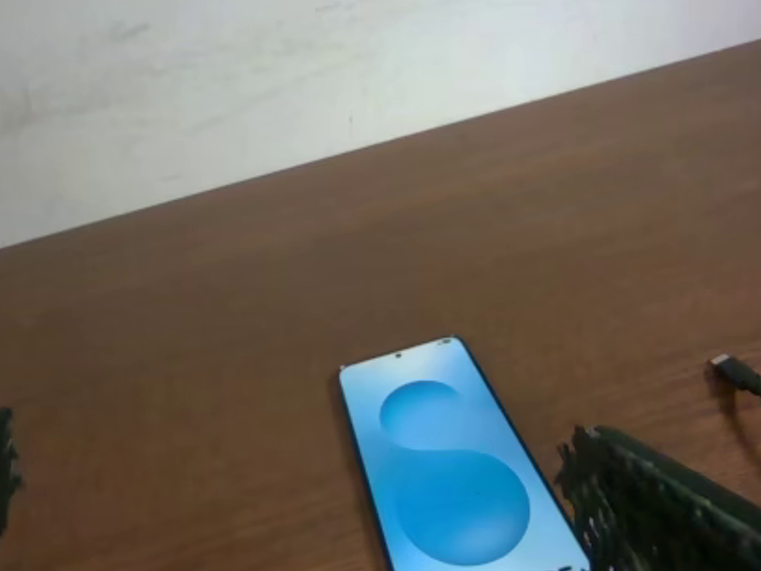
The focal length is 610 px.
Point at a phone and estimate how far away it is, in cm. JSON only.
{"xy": [469, 510], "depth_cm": 26.2}
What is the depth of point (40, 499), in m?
0.327
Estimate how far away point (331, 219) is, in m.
0.521
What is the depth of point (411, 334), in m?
0.373
